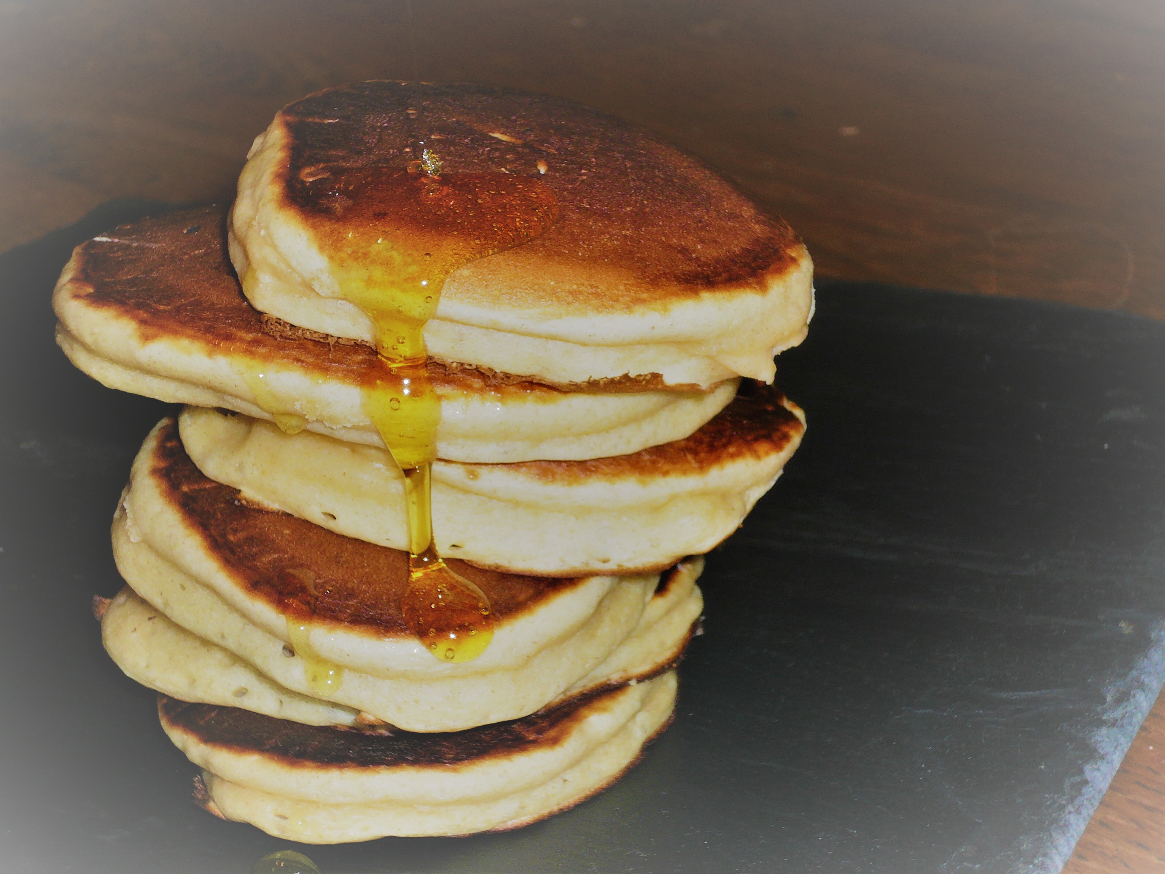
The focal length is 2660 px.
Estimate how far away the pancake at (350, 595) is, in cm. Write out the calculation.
Edge pixels: (118, 503), (673, 658)
Real size ≈ 11.3 cm
Size in pixels = √((673 - 118)² + (658 - 503)²) = 576 px
Depth = focal length × real size / size in pixels = 2660 × 11.3 / 576 = 52.2 cm
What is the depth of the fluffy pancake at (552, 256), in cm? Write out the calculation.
Edge pixels: (241, 172), (813, 300)
Real size ≈ 11.0 cm
Size in pixels = √((813 - 241)² + (300 - 172)²) = 586 px
Depth = focal length × real size / size in pixels = 2660 × 11.0 / 586 = 49.9 cm
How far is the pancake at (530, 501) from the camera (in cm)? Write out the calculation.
Edge pixels: (192, 461), (804, 433)
Real size ≈ 11.8 cm
Size in pixels = √((804 - 192)² + (461 - 433)²) = 613 px
Depth = focal length × real size / size in pixels = 2660 × 11.8 / 613 = 51.2 cm
